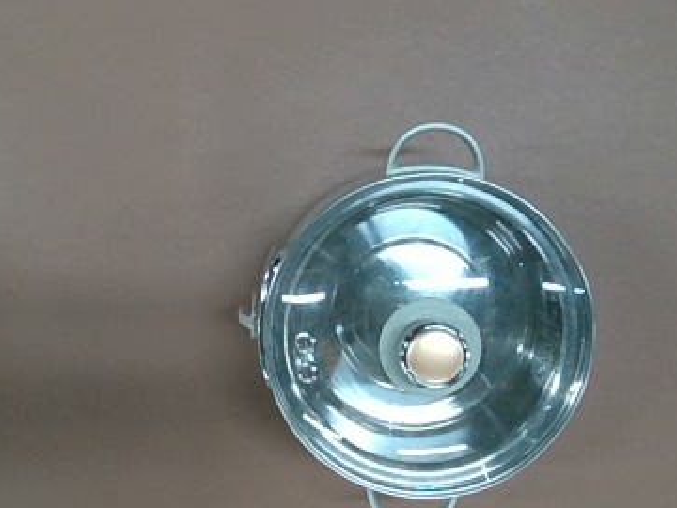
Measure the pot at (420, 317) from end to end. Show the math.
Physical size ≈ 25.2 cm
Endpoints: (317, 206), (533, 458)
Apparent size = √((533 − 317)² + (458 − 206)²) = 332 px
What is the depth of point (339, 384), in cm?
58.5
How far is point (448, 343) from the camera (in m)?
0.486
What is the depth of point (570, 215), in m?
0.650
